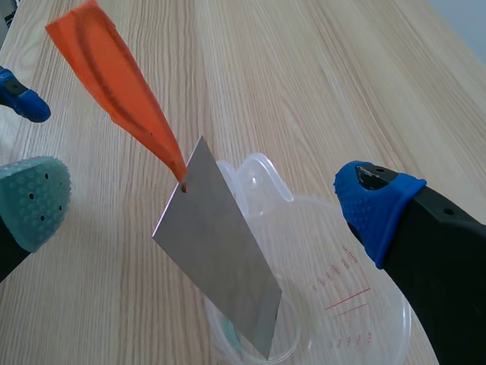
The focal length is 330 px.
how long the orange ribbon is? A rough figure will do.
60 millimeters.

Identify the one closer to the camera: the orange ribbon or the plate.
The closer one is the orange ribbon.

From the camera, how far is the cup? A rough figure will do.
I'd estimate 196 millimeters.

